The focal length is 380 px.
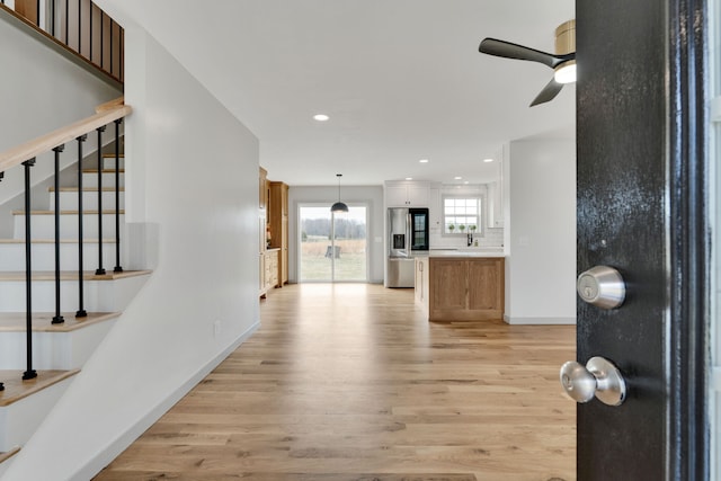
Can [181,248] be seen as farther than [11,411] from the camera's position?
Yes

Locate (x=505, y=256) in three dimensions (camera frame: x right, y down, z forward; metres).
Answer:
(1.95, 0.21, 5.07)

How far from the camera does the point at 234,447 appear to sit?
6.81 feet

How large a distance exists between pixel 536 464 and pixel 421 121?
3197mm

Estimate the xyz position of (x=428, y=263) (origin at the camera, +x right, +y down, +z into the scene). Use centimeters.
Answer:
(95, 32, 529)

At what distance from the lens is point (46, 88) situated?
263 centimetres

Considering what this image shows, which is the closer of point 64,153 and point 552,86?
point 552,86

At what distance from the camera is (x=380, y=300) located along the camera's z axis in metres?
6.77

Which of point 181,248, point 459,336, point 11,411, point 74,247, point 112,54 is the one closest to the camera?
point 11,411

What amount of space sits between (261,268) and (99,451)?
4805mm

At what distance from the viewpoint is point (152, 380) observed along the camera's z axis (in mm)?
2352

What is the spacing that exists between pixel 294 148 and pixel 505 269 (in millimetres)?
3317

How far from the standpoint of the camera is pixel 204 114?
311 centimetres

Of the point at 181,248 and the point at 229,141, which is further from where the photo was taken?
the point at 229,141

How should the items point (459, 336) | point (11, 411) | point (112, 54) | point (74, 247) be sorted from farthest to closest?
point (459, 336) > point (112, 54) > point (74, 247) > point (11, 411)

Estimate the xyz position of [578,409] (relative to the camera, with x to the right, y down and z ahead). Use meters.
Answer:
(0.36, 0.28, 0.62)

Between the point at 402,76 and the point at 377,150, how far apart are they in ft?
8.23

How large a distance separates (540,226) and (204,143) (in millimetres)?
4112

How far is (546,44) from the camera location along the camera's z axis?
2447 mm

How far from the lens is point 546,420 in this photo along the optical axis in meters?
2.38

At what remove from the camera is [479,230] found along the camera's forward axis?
880cm

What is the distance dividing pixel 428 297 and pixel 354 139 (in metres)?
2.37

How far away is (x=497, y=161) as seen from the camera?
6.10m
